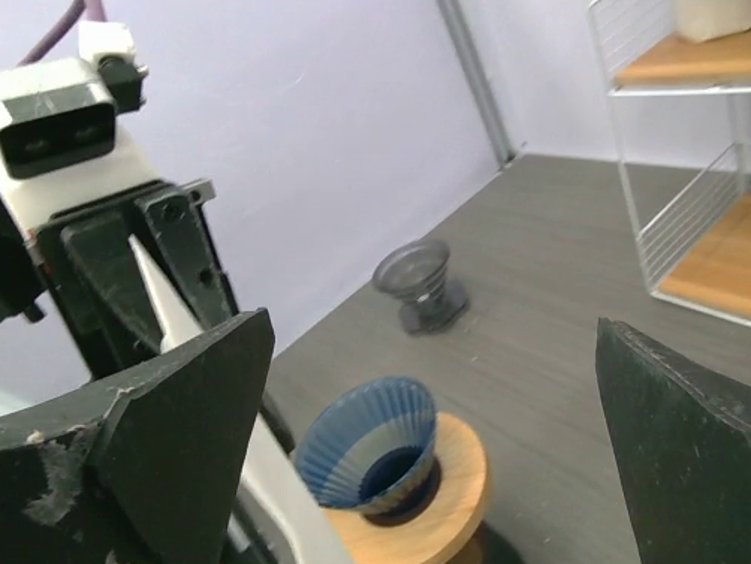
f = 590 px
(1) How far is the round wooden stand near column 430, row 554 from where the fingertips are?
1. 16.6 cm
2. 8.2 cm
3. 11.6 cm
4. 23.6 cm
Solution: 4
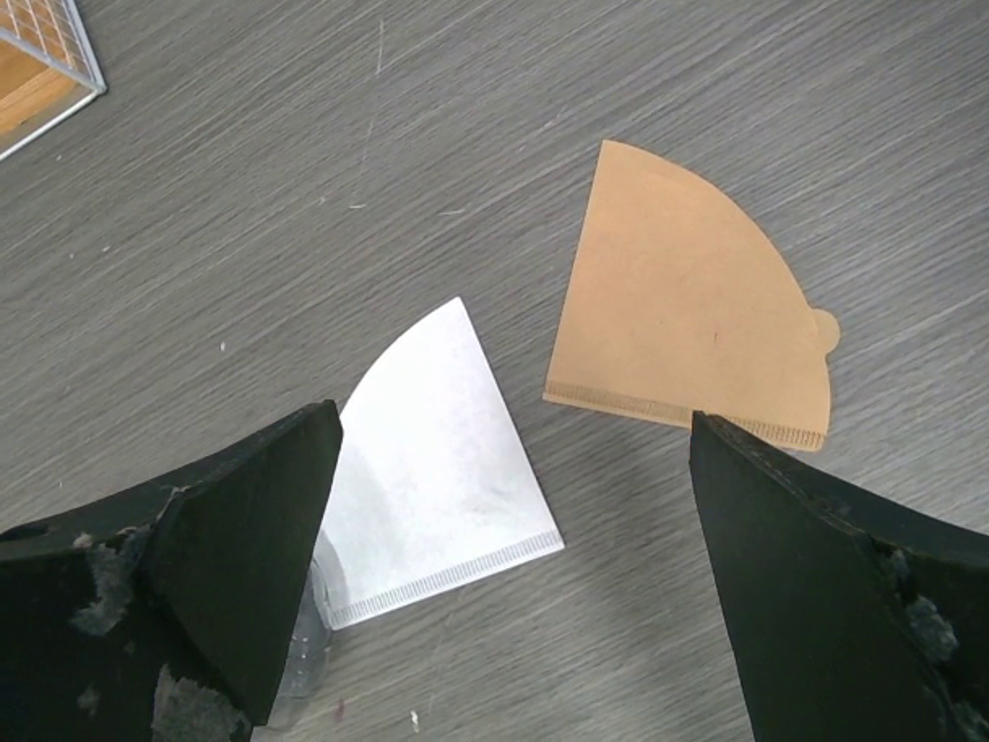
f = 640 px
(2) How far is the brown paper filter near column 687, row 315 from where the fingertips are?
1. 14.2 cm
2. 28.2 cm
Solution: 1
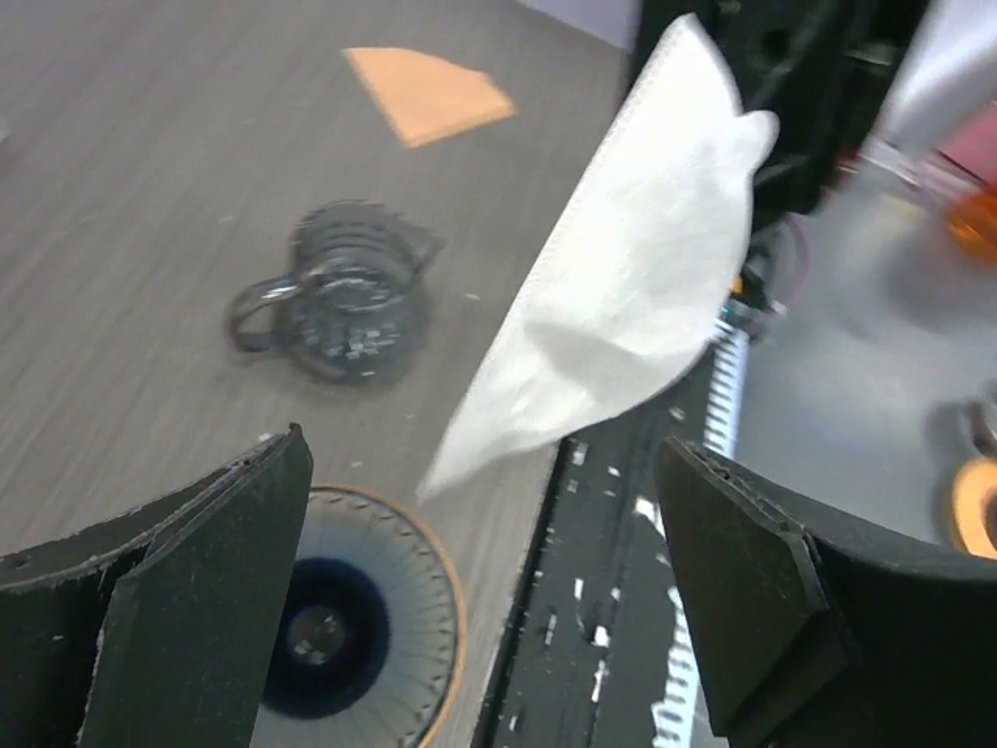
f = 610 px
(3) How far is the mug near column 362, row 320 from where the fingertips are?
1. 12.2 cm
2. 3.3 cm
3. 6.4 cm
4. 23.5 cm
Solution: 4
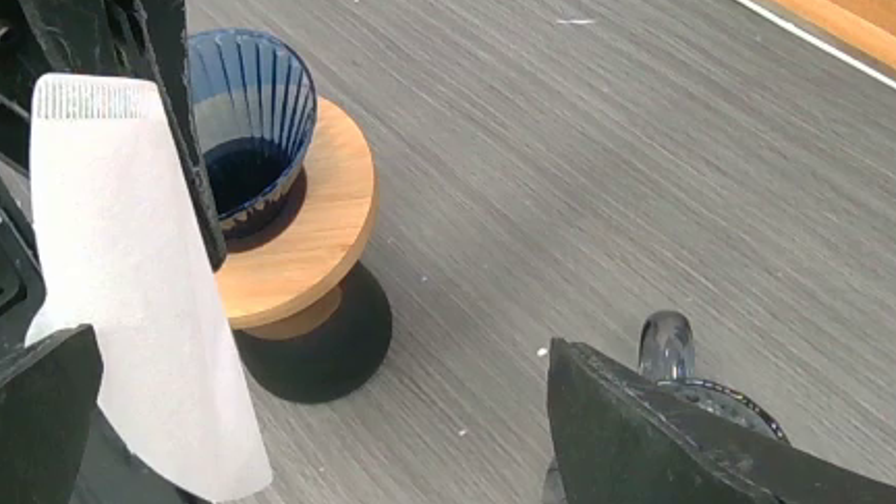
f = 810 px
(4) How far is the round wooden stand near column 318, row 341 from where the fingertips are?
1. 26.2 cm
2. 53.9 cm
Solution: 1
